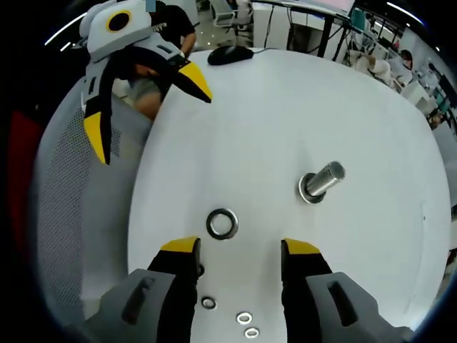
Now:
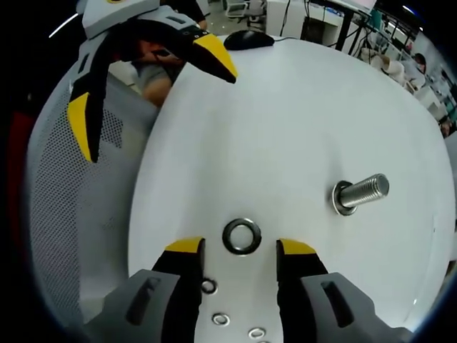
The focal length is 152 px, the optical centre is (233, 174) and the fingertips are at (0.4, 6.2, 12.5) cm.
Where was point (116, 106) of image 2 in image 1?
[115, 120]
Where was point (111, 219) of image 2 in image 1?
[112, 220]
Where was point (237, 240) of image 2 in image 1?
[218, 226]
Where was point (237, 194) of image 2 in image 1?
[218, 190]
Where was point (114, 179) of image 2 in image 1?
[115, 185]
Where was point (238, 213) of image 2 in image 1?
[219, 205]
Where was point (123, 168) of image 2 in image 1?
[122, 175]
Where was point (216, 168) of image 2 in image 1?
[201, 171]
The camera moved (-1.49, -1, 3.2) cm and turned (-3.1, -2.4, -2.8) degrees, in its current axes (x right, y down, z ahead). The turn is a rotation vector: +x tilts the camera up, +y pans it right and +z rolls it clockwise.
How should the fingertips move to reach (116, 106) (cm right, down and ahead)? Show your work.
Same point in image 1: (115, 120)
Lens distortion: too large to triangulate
Depth ~ 13.8 cm
Right of the camera ~ -15.3 cm
Down from the camera ~ -8.9 cm
From the fingertips = (right, down, depth) - fingertips = (-15.3, -8.9, 13.8) - (0.4, 6.2, 12.5) = (-15.7, -15.1, 1.3) cm
Between the fingers? no
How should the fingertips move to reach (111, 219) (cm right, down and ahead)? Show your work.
Same point in image 1: (112, 220)
Lens distortion: too large to triangulate
Depth ~ 13.7 cm
Right of the camera ~ -15.1 cm
Down from the camera ~ 5.5 cm
From the fingertips = (right, down, depth) - fingertips = (-15.1, 5.5, 13.7) - (0.4, 6.2, 12.5) = (-15.5, -0.7, 1.2) cm
Between the fingers? no
